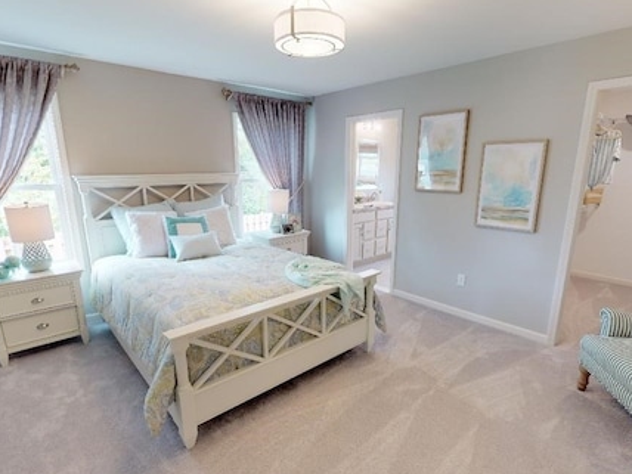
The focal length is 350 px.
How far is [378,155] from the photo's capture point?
20.1ft

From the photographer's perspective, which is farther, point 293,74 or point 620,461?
point 293,74

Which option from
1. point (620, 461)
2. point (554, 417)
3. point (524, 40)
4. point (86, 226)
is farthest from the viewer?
point (86, 226)

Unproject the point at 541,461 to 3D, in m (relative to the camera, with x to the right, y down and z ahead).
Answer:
(1.16, 1.16, 1.78)

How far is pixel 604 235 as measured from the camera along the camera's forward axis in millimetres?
4543

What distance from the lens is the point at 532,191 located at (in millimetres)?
2919

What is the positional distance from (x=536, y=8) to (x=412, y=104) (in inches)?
61.2

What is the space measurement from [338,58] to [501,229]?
2.05 metres

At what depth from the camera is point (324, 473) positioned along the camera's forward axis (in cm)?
170

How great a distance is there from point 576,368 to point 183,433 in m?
2.77

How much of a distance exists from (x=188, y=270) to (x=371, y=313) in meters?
1.45

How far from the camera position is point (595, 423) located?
2.04m

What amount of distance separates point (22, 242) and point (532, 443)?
11.8 ft

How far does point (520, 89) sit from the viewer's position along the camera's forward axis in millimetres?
2887

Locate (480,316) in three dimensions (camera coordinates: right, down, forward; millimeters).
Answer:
(1585, 773, 3375)

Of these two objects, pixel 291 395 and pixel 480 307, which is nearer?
pixel 291 395

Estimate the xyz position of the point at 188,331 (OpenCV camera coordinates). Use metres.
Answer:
(-0.63, 0.47, 1.73)

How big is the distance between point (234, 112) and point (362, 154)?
101 inches

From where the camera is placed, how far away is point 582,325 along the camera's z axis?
332 centimetres

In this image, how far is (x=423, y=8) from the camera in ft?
6.82

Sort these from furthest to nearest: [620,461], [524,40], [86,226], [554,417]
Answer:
1. [86,226]
2. [524,40]
3. [554,417]
4. [620,461]

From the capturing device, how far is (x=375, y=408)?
2.17 meters

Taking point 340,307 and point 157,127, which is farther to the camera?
point 157,127
